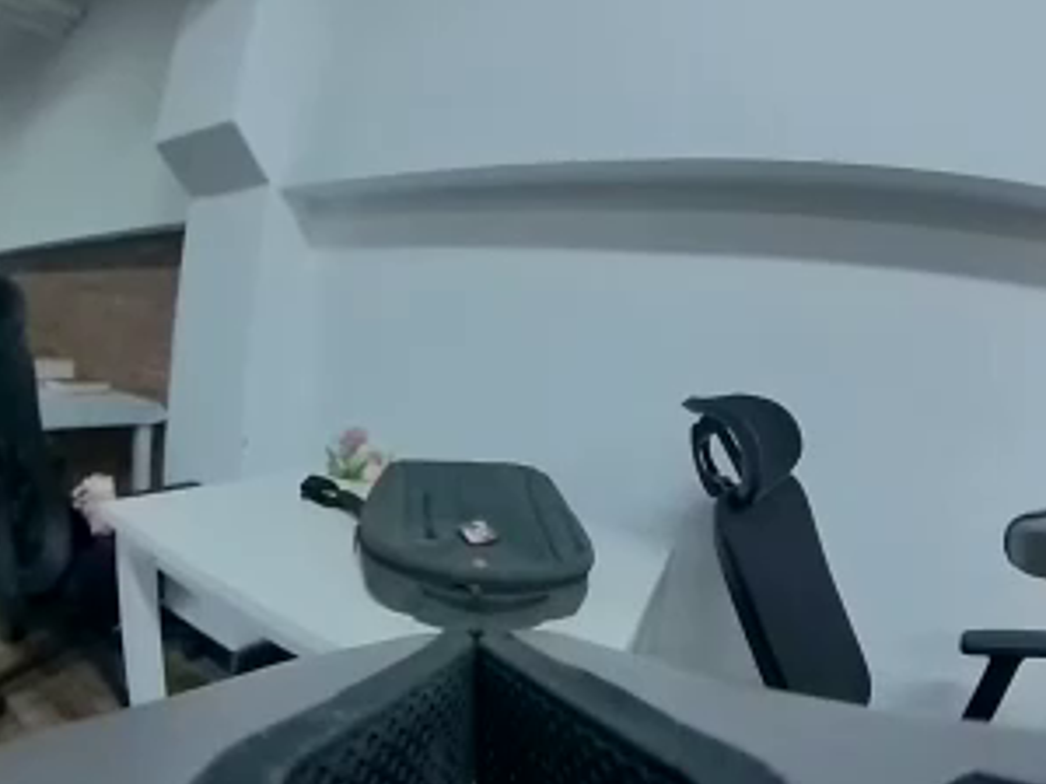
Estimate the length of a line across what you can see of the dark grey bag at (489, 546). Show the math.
Physical span: about 30.6 cm
Opposite edges: (358, 546), (589, 546)
Apparent span = 589 - 358 = 231 px
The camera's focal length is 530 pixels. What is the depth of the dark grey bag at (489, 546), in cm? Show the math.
Depth = focal length * physical span / apparent span = 530 * 30.6 / 231 = 70.2 cm
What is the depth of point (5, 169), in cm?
257.7
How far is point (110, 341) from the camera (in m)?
2.055
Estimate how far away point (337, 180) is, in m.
1.288
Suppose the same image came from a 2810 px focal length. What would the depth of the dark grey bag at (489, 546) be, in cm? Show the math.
Depth = focal length * physical span / apparent span = 2810 * 30.6 / 231 = 372.2 cm
